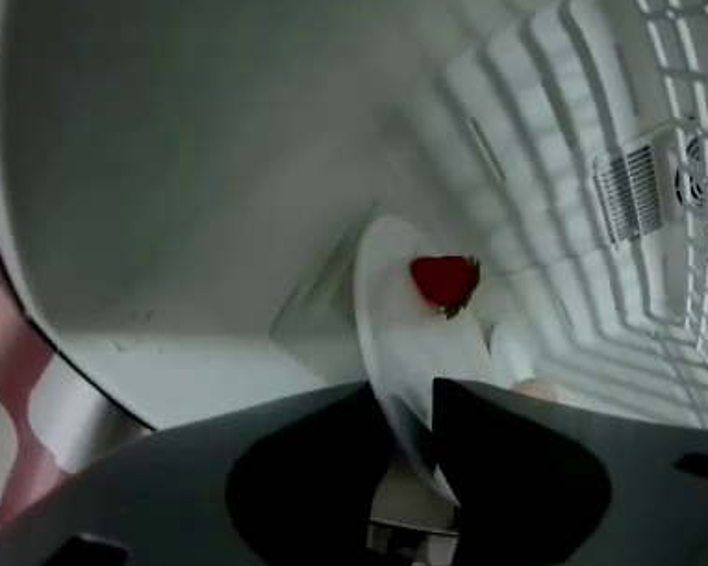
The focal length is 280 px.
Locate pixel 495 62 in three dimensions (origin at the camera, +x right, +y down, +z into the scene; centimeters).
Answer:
(8.2, -13.7, 12.6)

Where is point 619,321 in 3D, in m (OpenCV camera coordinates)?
(0.290, 0.054, 0.226)

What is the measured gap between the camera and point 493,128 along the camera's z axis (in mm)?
156

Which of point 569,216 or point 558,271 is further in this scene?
point 558,271

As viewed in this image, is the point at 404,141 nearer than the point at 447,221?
Yes

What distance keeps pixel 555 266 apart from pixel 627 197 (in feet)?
0.289

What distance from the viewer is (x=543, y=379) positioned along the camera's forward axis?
0.277m

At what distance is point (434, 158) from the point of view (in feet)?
0.604

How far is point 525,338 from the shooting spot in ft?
0.925

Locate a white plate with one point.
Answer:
(395, 331)

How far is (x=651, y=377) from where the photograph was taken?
0.599 ft

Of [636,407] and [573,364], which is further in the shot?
[573,364]

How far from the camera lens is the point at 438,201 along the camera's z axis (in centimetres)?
20.6

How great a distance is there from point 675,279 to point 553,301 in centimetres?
13.8

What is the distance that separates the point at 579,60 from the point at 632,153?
83mm

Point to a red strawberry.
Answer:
(445,281)

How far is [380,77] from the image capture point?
0.509ft

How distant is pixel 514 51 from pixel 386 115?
9.6cm

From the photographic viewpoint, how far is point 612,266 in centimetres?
19.1
